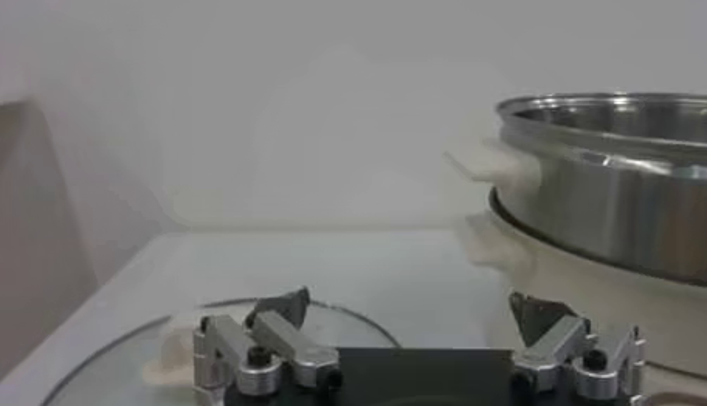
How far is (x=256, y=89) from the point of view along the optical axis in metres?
0.70

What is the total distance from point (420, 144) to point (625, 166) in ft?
1.50

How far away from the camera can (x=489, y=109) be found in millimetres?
699

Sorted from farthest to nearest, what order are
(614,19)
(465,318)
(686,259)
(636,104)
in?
(614,19) > (465,318) > (636,104) > (686,259)

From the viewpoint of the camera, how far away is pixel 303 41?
2.213ft

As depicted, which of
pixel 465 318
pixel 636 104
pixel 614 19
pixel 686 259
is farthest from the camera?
pixel 614 19

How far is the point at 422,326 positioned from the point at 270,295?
0.18 meters

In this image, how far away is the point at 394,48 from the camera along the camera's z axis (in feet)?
2.21

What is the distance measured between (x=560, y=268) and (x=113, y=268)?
0.70 metres

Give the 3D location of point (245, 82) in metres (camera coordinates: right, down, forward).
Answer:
(-0.145, -0.163, 0.696)

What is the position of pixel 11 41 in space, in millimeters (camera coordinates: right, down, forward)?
(-445, -212, 686)

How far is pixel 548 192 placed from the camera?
0.31 metres

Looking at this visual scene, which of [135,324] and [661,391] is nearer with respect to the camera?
[661,391]

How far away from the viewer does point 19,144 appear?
0.73 metres

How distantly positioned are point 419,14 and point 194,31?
0.973ft

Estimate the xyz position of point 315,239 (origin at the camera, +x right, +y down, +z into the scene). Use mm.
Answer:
(-52, 51, 732)

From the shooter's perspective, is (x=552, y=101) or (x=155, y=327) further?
(x=155, y=327)

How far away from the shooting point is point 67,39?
683 millimetres

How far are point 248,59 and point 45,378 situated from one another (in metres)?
0.42

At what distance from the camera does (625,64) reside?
669 mm

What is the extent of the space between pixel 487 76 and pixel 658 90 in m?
0.24

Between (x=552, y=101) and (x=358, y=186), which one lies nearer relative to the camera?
(x=552, y=101)

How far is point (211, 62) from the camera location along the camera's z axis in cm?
68.7
